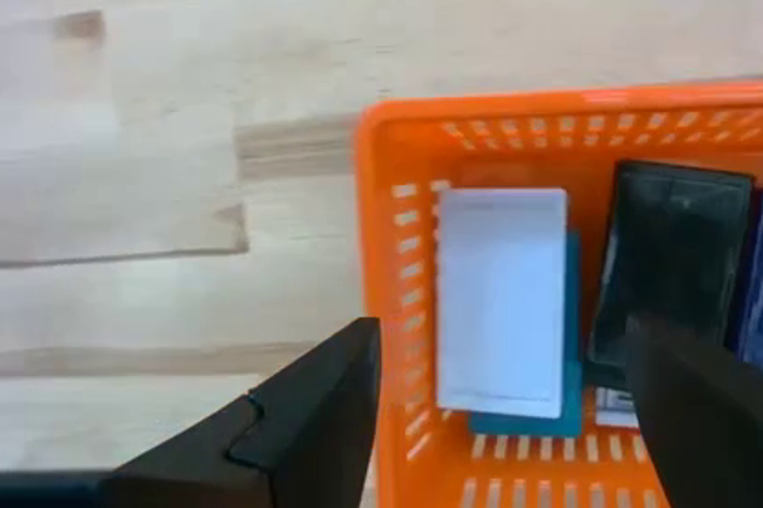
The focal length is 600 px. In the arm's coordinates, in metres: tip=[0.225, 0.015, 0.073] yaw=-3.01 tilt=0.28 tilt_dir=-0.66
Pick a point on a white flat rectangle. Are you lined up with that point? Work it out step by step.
White flat rectangle: pixel (501, 296)
Going straight down, the gripper lands at: (540, 287)
Gap right in the image ≈ -0.010 m
Gap up in the image ≈ -0.003 m
Image right, in the arm's axes = (cos(yaw), sin(yaw)) = (cos(-3.01), sin(-3.01)) = (-0.991, -0.131)
Image up, in the arm's axes = (-sin(yaw), cos(yaw)) = (0.131, -0.991)
Move = gap right × image right + gap up × image up = -0.010 × (-0.991, -0.131) + (-0.003) × (0.131, -0.991) = (0.010, 0.004) m
Target = tip + move = (0.225, 0.015) + (0.010, 0.004) = (0.235, 0.019) m
Distance to move = √(0.010² + 0.004²) = 0.011 m
Lined up (within 0.02 m)? 0.011 < 0.02, so yes
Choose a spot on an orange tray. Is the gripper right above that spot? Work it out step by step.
Orange tray: pixel (395, 270)
Going straight down, the gripper lands at: (540, 287)
Gap right in the image ≈ -0.034 m
Gap up in the image ≈ 0.007 m
Image right, in the arm's axes = (cos(yaw), sin(yaw)) = (cos(-3.01), sin(-3.01)) = (-0.991, -0.131)
Image up, in the arm's axes = (-sin(yaw), cos(yaw)) = (0.131, -0.991)
Move = gap right × image right + gap up × image up = -0.034 × (-0.991, -0.131) + 0.007 × (0.131, -0.991) = (0.035, -0.002) m
Target = tip + move = (0.225, 0.015) + (0.035, -0.002) = (0.260, 0.013) m
Distance to move = √(0.035² + (-0.002)²) = 0.035 m
Lined up (within 0.02 m)? 0.035 ≥ 0.02, so no
